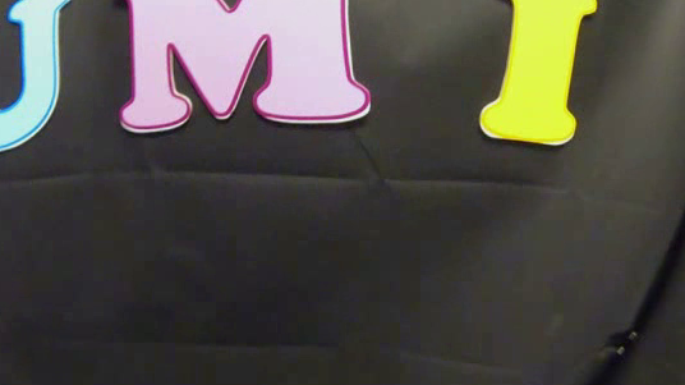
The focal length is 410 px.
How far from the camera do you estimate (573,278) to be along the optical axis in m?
0.644

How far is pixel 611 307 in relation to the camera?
66.8 centimetres

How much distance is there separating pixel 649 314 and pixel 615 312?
10.5cm

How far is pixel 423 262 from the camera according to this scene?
2.063 feet

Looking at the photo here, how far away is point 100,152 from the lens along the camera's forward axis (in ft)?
1.846

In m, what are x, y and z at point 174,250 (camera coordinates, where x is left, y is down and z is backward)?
(0.268, 0.098, -0.613)

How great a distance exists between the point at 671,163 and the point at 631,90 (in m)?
0.185

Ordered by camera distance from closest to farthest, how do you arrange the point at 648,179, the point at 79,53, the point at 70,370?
the point at 79,53, the point at 648,179, the point at 70,370

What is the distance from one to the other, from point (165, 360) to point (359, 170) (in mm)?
546

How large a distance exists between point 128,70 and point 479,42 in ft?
1.659

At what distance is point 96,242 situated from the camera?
1.985 ft

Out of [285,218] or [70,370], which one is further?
[70,370]

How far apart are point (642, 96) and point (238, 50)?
0.652m

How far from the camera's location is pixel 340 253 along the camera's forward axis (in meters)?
0.621

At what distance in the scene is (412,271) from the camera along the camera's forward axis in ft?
2.076

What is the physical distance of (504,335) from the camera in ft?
2.211

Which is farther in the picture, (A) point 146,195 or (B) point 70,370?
(B) point 70,370

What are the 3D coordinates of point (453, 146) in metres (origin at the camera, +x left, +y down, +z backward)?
(-0.158, -0.080, -0.578)

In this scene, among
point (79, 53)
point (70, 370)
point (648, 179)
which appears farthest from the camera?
point (70, 370)

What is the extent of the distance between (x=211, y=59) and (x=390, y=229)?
386 mm

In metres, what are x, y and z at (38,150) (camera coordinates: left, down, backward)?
(0.505, -0.108, -0.554)

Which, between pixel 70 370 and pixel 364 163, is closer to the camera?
pixel 364 163

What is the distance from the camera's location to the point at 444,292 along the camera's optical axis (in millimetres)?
644
